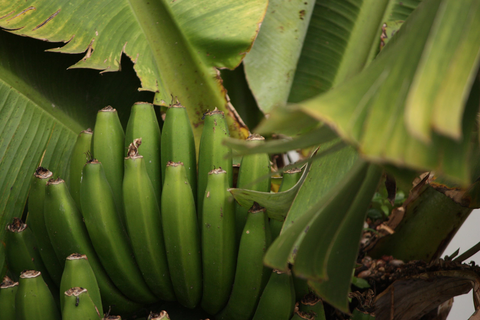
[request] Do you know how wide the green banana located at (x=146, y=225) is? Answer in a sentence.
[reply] The true width of the green banana located at (x=146, y=225) is 0.033 m.
